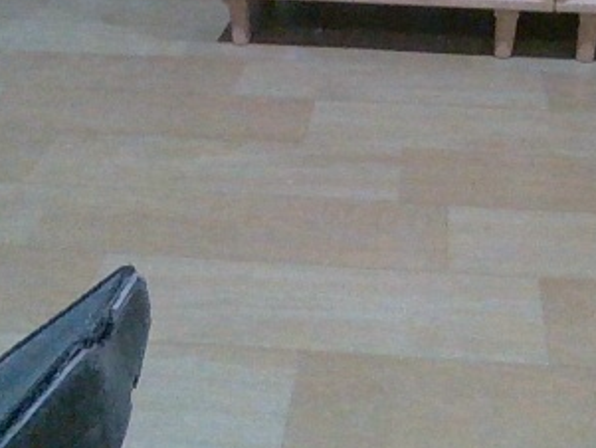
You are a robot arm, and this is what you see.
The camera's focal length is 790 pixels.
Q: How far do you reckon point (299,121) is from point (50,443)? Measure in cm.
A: About 106.4 centimeters, straight-line.
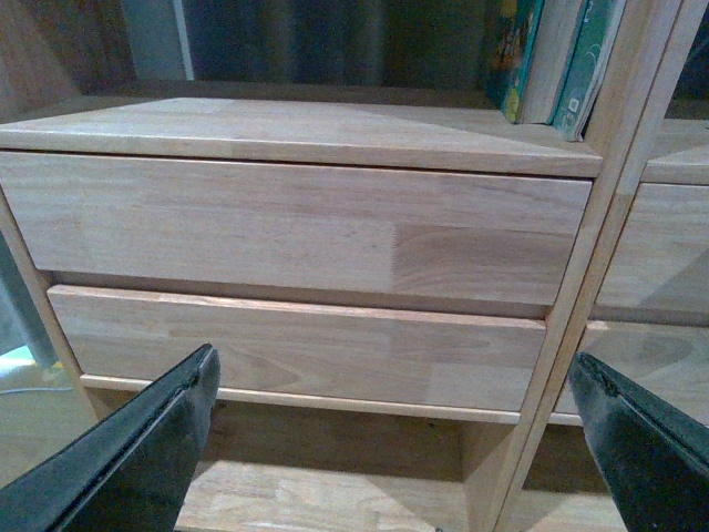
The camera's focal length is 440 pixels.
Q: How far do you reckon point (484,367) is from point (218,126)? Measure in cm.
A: About 38.1 centimeters, straight-line.
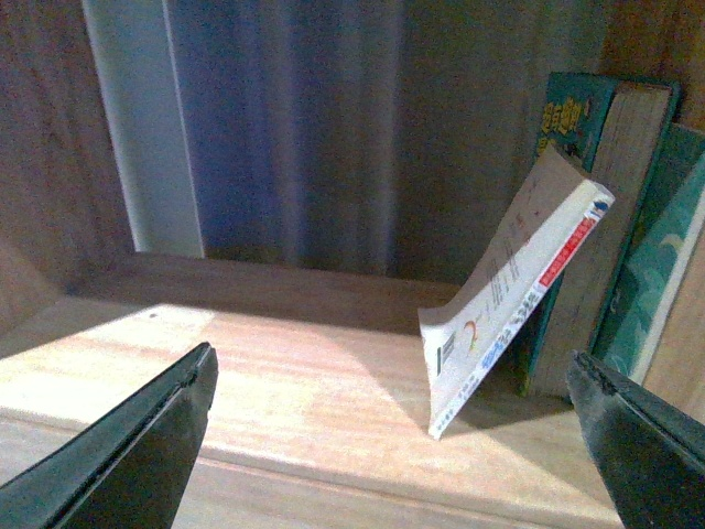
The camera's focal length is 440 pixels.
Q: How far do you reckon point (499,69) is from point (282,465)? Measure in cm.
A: About 49.1 centimeters, straight-line.
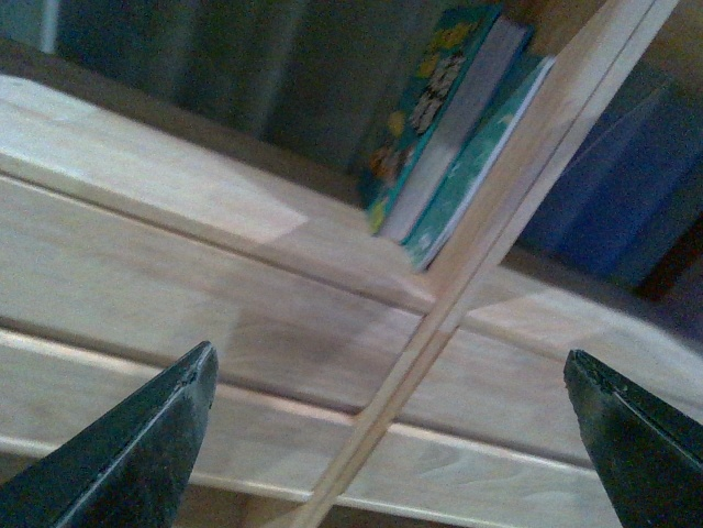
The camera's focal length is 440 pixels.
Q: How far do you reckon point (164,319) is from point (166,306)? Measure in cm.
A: About 1.5 centimeters, straight-line.
